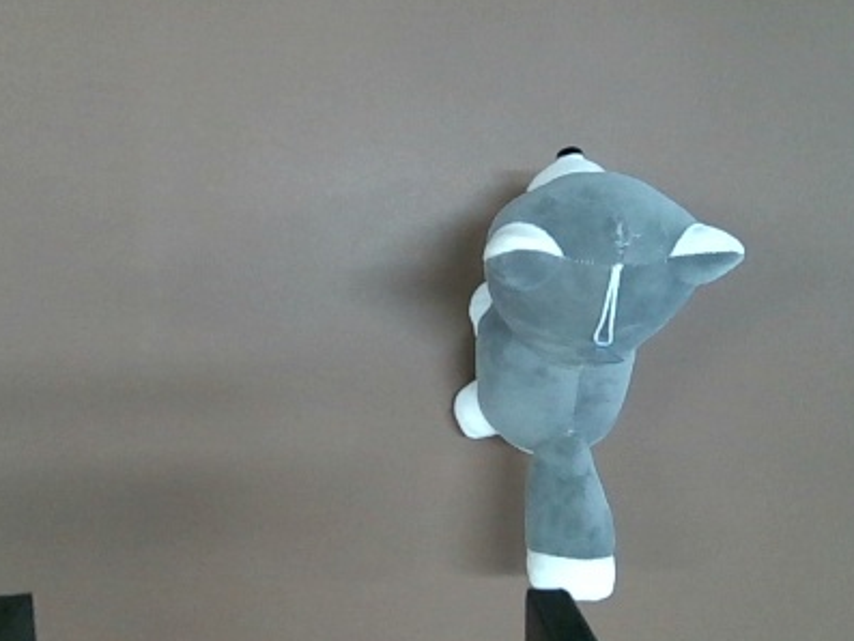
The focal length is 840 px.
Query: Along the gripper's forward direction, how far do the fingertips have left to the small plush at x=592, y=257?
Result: roughly 28.5 centimetres
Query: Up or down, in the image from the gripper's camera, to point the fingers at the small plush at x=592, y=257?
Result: up
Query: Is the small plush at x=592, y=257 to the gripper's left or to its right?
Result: right
